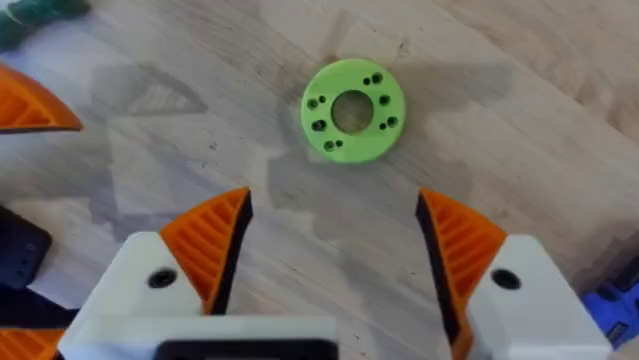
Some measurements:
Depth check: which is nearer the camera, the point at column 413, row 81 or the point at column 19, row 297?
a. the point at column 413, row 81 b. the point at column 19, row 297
a
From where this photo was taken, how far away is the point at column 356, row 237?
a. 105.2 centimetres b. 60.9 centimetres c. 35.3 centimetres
c
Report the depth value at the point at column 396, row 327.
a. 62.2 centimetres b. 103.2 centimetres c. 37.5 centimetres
c
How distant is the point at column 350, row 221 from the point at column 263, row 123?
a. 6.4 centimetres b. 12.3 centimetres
b
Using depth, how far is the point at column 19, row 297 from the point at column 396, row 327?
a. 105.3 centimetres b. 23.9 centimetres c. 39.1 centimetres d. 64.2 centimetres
c
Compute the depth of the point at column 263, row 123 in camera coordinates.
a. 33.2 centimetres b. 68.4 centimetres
a
